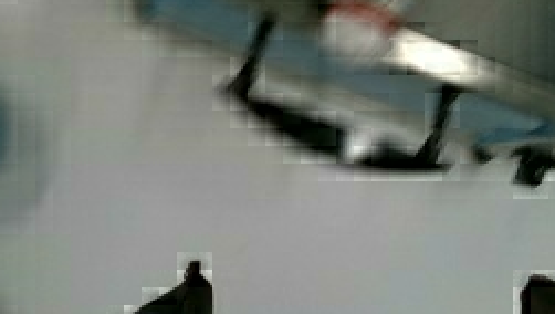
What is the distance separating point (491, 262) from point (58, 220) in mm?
332

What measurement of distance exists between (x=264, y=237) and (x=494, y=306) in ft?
0.59

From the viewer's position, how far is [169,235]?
519 mm

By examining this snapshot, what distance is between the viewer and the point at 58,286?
0.51m

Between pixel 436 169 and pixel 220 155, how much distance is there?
6.55 inches

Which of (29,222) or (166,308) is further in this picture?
(29,222)

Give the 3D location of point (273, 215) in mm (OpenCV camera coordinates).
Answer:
(-3, 45, 524)

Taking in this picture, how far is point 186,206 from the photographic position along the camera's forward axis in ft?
1.71

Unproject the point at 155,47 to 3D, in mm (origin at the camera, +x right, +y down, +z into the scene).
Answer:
(-95, -86, 530)

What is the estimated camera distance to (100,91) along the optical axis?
52.5 centimetres

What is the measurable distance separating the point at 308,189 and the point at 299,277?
0.223ft

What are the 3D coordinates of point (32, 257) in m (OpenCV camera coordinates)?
(-0.188, 0.077, 0.510)

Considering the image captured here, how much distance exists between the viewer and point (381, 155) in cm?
52.8

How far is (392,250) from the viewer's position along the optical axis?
20.67 inches

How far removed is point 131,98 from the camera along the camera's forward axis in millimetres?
525

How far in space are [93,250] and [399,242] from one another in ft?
0.77

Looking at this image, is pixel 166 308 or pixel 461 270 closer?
pixel 166 308

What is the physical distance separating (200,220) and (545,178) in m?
0.26

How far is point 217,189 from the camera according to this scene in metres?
0.52

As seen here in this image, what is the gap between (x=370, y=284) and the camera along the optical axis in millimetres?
522
